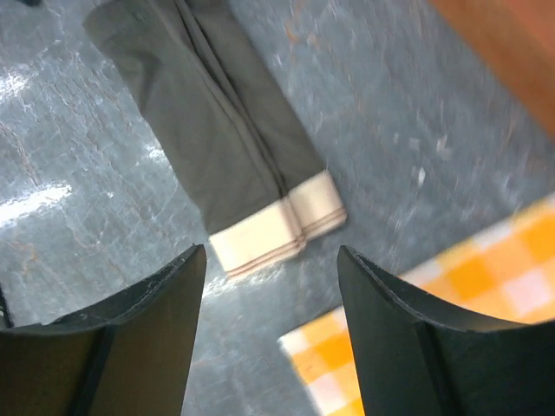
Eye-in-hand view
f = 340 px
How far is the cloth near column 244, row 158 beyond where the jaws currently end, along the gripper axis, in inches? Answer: 4.3 in
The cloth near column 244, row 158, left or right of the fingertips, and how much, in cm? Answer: 2.1 cm to the left
